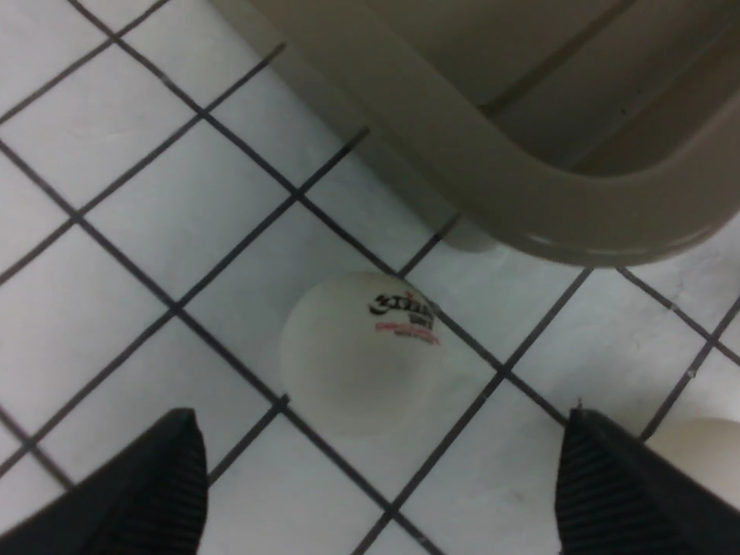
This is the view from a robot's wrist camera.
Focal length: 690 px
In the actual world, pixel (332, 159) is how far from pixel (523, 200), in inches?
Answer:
4.4 inches
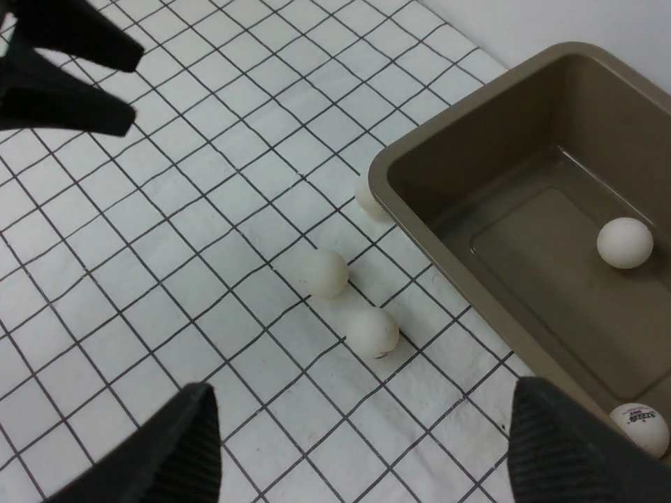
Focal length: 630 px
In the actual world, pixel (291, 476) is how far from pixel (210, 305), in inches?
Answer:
6.1 inches
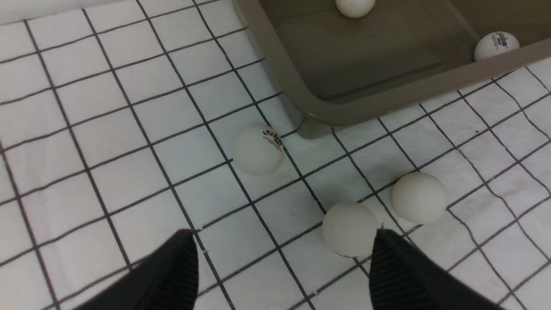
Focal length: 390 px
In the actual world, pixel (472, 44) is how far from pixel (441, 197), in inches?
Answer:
8.7 inches
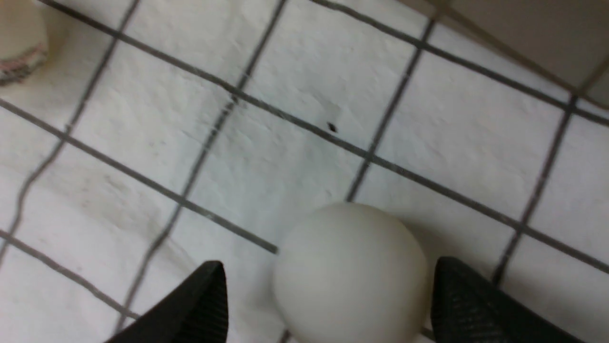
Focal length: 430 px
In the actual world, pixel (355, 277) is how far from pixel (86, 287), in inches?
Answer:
3.6 inches
